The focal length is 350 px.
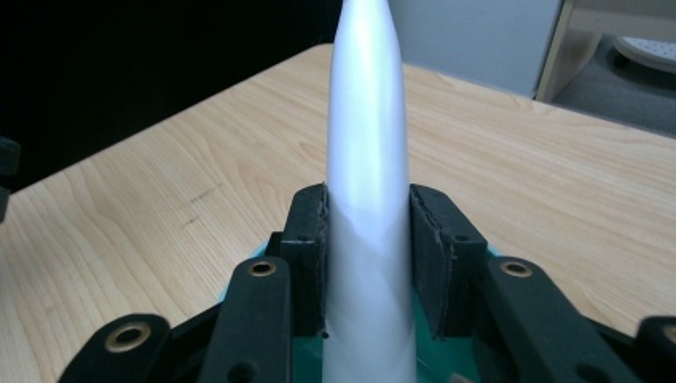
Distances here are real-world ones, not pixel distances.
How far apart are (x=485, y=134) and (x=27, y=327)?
13.96 inches

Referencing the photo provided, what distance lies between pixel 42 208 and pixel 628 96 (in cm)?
173.5

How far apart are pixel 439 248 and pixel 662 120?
5.173ft

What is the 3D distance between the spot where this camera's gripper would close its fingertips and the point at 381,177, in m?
0.021

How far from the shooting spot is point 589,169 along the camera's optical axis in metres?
0.252

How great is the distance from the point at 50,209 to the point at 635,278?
1.387 ft

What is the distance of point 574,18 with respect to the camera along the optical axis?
103.3 cm

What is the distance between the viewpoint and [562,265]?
0.201 meters

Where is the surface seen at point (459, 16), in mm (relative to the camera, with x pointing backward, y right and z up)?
(-1244, 446, 635)

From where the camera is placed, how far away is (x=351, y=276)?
9.1 cm

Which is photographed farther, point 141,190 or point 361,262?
point 141,190

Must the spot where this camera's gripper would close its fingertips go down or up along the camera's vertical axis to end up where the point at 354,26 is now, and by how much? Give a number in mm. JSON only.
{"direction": "up", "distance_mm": 59}

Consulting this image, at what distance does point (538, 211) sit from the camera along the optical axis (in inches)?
9.08

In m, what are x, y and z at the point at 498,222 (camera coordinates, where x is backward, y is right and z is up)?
(-0.228, 0.107, -0.020)

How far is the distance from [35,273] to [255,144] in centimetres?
19.0

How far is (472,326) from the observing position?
0.077 meters

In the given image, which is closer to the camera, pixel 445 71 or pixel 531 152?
pixel 531 152

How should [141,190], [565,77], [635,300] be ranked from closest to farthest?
[635,300]
[141,190]
[565,77]

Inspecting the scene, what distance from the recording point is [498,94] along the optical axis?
1.108ft

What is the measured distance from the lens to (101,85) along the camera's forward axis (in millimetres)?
541

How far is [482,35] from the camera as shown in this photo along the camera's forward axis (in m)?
1.233

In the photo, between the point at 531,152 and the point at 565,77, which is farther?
the point at 565,77

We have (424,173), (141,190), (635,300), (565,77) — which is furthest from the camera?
(565,77)

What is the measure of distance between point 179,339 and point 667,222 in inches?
10.95

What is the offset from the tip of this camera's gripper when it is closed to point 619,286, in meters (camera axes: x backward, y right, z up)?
(-0.076, 0.146, -0.043)

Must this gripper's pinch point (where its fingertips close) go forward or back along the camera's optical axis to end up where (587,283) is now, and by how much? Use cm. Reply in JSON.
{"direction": "forward", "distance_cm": 7.9}

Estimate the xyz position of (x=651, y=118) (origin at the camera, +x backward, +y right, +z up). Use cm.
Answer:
(-119.2, 109.2, 25.5)
